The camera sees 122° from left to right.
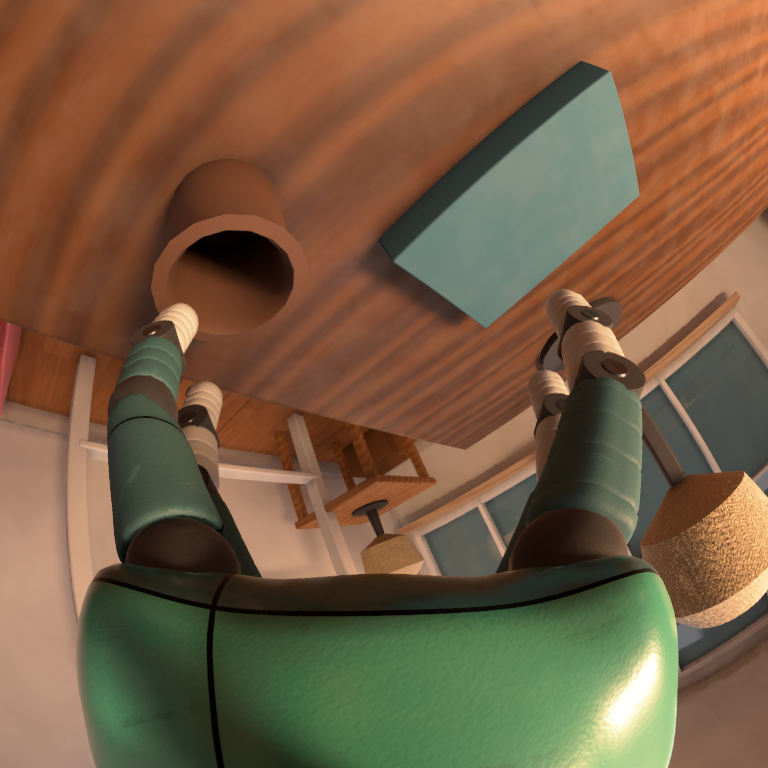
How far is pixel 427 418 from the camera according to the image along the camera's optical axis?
585mm

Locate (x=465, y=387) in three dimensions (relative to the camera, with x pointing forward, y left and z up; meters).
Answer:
(0.545, -0.125, -0.005)

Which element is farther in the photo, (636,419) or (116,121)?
(116,121)

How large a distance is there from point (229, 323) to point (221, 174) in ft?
0.268

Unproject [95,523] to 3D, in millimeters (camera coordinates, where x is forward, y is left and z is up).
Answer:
(1050, 1159, -560)

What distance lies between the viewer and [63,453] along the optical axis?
108.1cm

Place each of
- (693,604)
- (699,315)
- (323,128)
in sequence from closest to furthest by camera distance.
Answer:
1. (323,128)
2. (693,604)
3. (699,315)

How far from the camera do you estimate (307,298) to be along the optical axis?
289 mm

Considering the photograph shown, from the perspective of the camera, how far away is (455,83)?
0.573ft

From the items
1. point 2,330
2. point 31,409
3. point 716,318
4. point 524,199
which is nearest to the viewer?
point 524,199

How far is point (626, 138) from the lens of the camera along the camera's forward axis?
207 mm

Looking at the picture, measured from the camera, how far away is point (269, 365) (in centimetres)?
33.7

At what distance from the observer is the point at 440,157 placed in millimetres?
222

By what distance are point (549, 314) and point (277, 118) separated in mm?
181

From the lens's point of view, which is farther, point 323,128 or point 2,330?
point 2,330

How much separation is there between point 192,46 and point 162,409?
18.8 cm

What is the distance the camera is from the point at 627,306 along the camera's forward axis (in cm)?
54.9

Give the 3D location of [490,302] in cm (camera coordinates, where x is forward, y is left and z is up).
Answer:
(33.4, -10.3, 7.9)

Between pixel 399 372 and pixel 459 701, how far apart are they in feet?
1.372

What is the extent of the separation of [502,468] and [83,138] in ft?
8.537

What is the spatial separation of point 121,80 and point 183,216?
9.6cm

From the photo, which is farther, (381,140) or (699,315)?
(699,315)

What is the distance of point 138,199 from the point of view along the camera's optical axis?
0.536ft
